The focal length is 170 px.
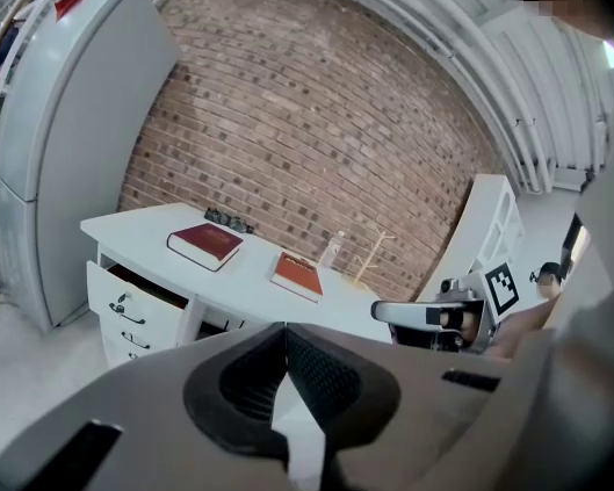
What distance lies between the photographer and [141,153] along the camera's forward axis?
0.632 m

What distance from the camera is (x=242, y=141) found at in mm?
761

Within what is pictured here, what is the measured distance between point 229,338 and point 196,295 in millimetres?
318

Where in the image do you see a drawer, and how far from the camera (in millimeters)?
[142,290], 305 millimeters

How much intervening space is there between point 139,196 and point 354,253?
4.350 ft

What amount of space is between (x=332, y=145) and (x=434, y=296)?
1.256m

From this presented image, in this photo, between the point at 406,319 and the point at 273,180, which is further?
the point at 273,180

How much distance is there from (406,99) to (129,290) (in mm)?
1623

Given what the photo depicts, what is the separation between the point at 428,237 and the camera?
3.980ft

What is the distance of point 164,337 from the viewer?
337 millimetres

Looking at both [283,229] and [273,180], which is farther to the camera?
[283,229]

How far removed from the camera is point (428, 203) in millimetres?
1125

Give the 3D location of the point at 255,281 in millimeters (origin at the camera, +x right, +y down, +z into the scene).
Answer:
(-147, 106, 489)

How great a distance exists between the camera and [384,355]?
65 millimetres

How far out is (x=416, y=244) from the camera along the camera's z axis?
1.200m

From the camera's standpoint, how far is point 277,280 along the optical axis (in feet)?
1.733

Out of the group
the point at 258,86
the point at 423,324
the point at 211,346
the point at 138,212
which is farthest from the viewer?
the point at 258,86

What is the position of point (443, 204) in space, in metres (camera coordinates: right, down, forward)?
(1.050, -0.297, 1.164)
